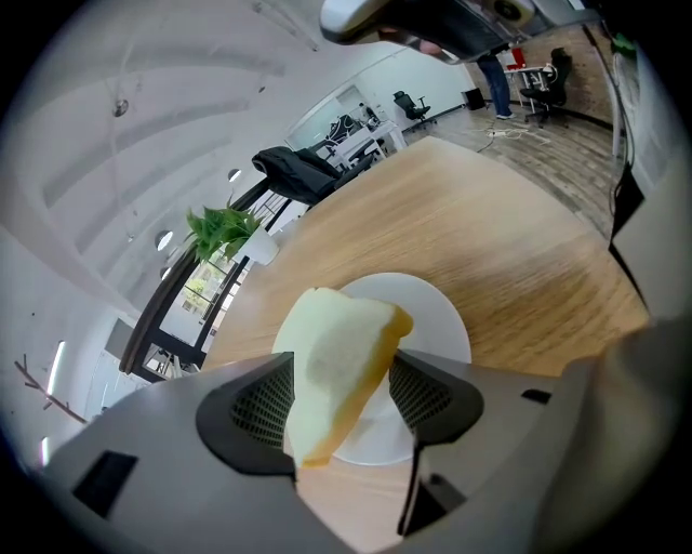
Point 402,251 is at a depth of 19cm.
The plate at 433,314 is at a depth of 11cm.
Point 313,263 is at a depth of 31cm.
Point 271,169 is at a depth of 87cm.
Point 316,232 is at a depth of 40cm.
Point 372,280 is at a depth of 18cm.
